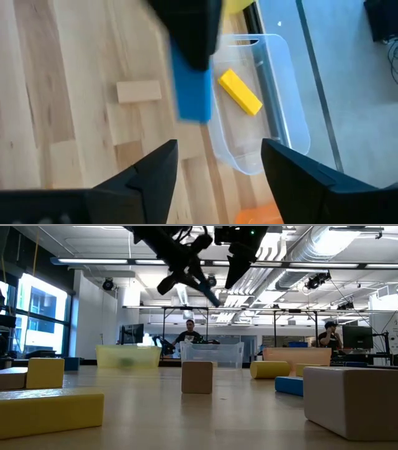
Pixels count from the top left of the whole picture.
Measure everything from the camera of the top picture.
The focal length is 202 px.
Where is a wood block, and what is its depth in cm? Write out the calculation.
Pixel: (138, 91)
Edges: (117, 92), (160, 90)
Span in pixels = sqrt((160 - 117)**2 + (92 - 90)**2) = 43 px
Physical span ~ 6.2 cm
Depth = focal length * physical span / span in pixels = 202 * 6.2 / 43 = 29.1 cm
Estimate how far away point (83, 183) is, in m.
0.264
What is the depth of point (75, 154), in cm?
26.4
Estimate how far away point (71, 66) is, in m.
0.277
